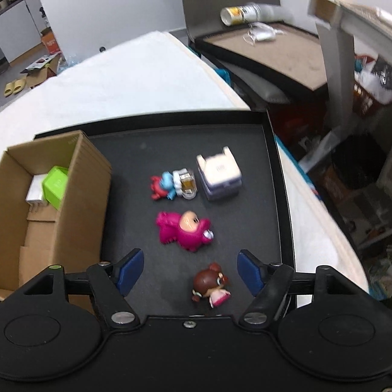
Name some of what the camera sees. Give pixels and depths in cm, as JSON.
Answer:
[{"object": "lilac cube", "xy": [219, 176], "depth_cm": 25.5}, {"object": "brown-haired doll", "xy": [211, 285], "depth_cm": 22.4}, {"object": "fallen cup", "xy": [239, 13], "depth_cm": 53.2}, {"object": "black tray", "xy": [271, 187], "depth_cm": 29.4}, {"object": "dark side table", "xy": [271, 50], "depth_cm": 50.4}]

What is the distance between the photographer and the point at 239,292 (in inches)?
9.52

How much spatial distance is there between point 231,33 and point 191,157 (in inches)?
19.84

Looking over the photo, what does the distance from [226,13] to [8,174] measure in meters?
0.730

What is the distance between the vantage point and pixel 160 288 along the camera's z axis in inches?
9.75

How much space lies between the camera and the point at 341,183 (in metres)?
0.585

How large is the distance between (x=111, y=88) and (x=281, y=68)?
15.63 inches

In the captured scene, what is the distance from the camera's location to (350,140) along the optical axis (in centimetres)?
54.1

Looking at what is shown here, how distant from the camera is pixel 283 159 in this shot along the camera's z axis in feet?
1.018

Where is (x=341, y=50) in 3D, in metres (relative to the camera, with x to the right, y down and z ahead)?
(0.199, -0.197, 0.209)

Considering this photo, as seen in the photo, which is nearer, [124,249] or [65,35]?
[124,249]

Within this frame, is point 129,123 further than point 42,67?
No

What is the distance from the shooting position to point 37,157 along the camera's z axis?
25.8cm

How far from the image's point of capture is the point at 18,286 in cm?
23.4

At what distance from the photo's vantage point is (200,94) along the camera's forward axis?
38.4 centimetres

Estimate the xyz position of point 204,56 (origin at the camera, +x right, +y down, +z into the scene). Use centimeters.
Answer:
(2.4, -36.8, 51.4)

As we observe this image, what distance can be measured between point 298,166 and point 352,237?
0.624 m

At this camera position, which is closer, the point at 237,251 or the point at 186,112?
the point at 237,251
